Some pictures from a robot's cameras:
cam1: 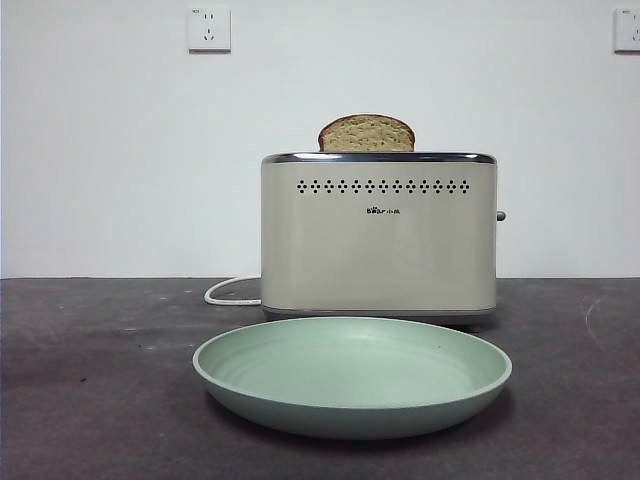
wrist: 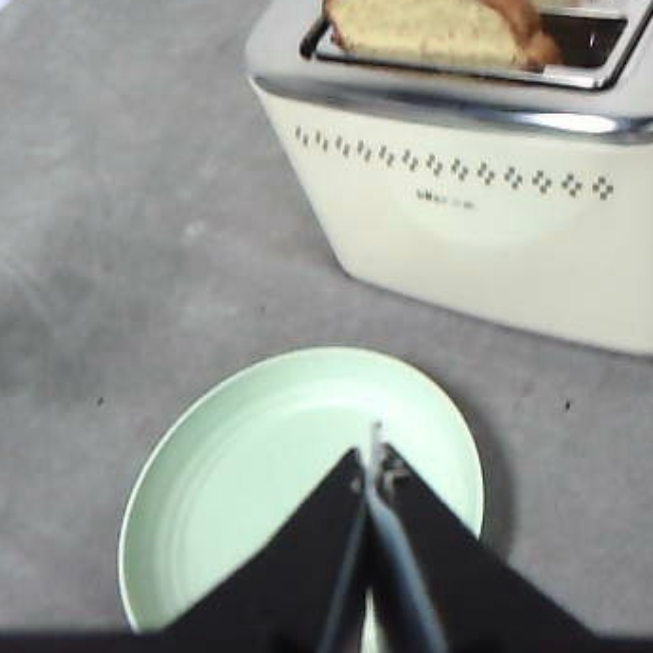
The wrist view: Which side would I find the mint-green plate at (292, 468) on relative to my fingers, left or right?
Left
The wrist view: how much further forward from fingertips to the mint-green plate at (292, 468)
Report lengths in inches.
12.0 inches
